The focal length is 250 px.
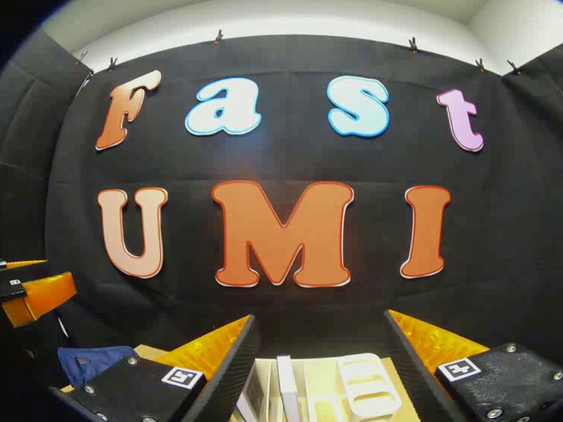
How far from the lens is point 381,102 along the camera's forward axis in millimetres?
650

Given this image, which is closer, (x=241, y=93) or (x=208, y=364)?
(x=208, y=364)

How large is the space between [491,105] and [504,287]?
847 mm

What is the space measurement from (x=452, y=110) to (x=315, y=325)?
932mm

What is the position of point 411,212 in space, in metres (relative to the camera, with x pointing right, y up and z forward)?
(0.346, -0.006, 0.583)

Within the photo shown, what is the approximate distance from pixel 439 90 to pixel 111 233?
1.262m

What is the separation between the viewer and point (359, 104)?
64.8 cm

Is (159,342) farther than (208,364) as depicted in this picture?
Yes

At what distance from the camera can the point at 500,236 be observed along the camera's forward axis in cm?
56.8

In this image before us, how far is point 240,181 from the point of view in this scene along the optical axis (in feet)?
2.001

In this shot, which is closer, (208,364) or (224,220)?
(208,364)

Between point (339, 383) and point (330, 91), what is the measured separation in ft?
2.992

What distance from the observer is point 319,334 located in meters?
0.621

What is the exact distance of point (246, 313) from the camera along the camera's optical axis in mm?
619

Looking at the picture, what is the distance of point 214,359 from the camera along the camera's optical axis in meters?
0.091

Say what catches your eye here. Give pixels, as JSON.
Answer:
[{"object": "bookshelf", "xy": [370, 392]}, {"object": "schoolbag", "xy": [92, 362]}]

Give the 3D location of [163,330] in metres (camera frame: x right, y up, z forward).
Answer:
(-0.403, -0.439, 0.640)

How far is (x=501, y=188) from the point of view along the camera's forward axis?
1.907ft
